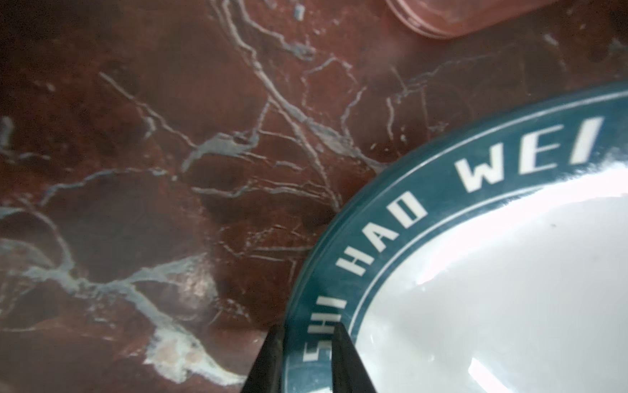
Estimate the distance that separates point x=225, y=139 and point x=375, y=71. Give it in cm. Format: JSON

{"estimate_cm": 6.0}

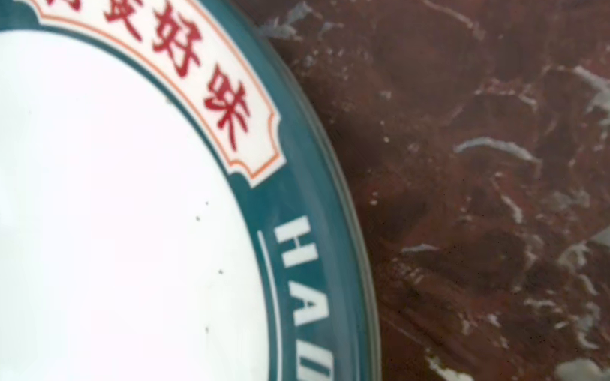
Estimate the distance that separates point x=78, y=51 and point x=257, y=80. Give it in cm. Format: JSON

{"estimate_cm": 5.6}

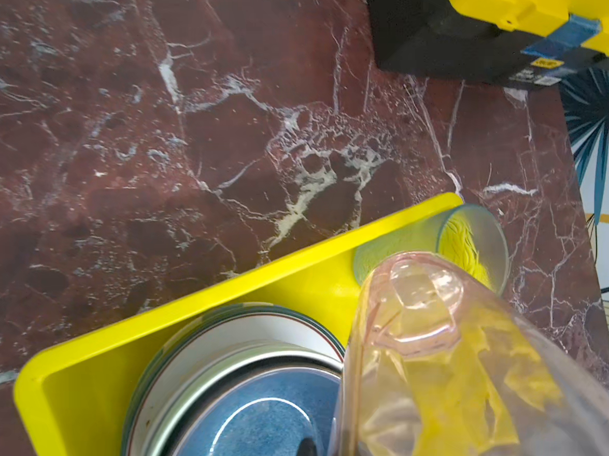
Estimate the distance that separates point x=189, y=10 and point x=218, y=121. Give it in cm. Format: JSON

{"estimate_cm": 10.3}

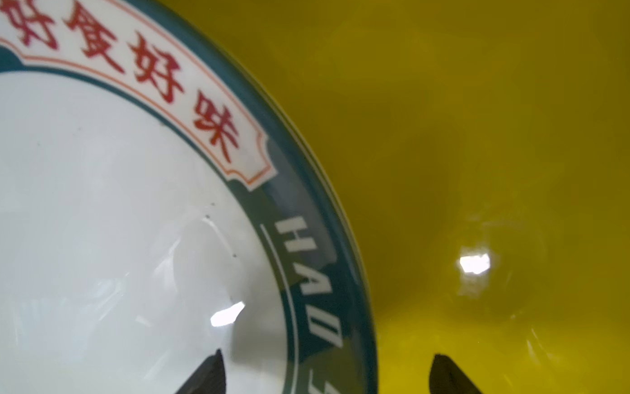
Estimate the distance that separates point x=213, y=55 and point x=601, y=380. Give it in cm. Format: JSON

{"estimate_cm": 15.8}

